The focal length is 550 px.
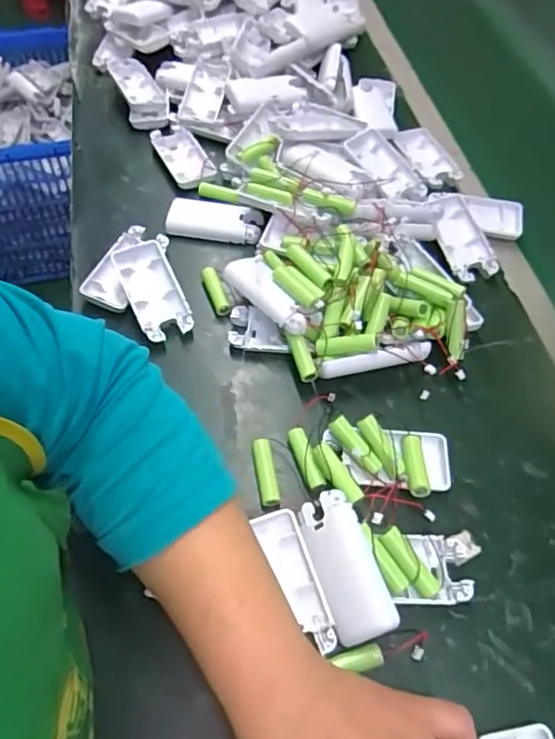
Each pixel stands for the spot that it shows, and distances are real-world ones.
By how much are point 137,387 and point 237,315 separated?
17.9 centimetres

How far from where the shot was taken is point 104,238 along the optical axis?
0.541m

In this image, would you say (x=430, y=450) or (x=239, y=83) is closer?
(x=430, y=450)

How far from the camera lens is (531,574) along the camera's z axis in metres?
0.390

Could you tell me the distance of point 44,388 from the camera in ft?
0.914

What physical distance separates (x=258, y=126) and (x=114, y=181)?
0.550 ft

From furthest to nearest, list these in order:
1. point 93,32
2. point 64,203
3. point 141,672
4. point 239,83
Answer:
1. point 64,203
2. point 93,32
3. point 239,83
4. point 141,672

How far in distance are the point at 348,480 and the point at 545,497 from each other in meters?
0.154

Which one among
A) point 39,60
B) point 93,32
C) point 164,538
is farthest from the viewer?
point 39,60

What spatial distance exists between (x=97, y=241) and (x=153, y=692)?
0.394 metres

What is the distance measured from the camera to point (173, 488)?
1.024 feet

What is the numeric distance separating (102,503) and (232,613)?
0.095 meters

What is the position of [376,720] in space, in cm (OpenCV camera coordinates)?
(5.0, 17.6, 27.5)

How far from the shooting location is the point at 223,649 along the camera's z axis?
284mm

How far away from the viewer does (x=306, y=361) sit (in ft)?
1.468

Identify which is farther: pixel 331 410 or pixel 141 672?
pixel 331 410

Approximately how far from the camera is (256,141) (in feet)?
1.922

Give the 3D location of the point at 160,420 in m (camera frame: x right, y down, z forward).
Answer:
(-0.069, 0.030, 0.322)

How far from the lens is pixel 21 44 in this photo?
4.614ft

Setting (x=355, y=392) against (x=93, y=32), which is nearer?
(x=355, y=392)

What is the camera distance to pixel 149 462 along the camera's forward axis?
1.023 feet

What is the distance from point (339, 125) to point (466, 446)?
374mm

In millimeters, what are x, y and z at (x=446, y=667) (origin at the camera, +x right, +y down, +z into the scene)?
(109, 192, 354)
